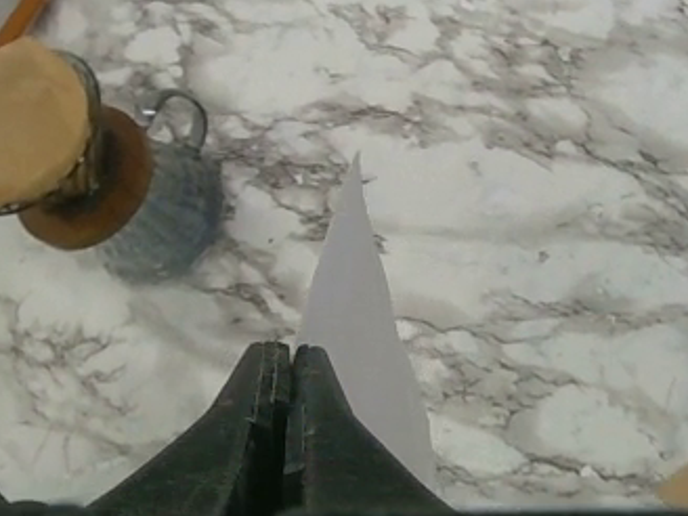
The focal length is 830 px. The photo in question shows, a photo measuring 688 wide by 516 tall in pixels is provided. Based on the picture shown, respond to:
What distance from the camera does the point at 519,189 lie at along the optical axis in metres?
0.55

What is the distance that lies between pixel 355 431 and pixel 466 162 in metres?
0.48

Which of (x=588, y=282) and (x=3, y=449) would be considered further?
(x=3, y=449)

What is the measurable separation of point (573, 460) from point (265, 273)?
9.48 inches

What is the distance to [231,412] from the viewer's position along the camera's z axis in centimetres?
10.5

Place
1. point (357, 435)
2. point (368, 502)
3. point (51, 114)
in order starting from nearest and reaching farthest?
point (368, 502), point (357, 435), point (51, 114)

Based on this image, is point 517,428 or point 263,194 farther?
point 263,194

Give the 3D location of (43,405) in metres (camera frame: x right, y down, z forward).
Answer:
(-0.223, 0.109, 0.602)

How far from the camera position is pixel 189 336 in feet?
1.92

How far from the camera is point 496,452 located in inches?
19.25

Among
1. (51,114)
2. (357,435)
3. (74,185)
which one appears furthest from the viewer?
(74,185)

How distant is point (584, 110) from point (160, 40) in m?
0.36

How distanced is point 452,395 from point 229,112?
28.8cm

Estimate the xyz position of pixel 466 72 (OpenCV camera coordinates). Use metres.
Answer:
(0.088, -0.133, 0.591)

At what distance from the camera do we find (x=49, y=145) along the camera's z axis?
1.476 feet

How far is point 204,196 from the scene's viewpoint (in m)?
0.58

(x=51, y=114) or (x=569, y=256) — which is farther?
(x=569, y=256)

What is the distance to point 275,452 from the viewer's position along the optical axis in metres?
0.10

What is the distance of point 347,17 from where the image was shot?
2.116ft

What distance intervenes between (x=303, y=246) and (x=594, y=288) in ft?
0.65

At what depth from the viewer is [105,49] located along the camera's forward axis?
28.23 inches

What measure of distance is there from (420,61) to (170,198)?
210 mm

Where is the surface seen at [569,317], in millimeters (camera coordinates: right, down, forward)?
(137, 36, 504)
